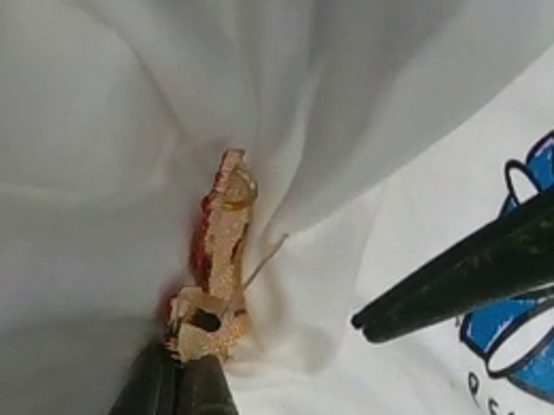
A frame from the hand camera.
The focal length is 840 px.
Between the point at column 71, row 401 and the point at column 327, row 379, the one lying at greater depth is the point at column 327, row 379.
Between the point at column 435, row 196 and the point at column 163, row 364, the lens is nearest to the point at column 163, row 364.
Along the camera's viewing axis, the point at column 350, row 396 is 7.5 inches out.
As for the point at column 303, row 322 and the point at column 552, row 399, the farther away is the point at column 552, row 399.
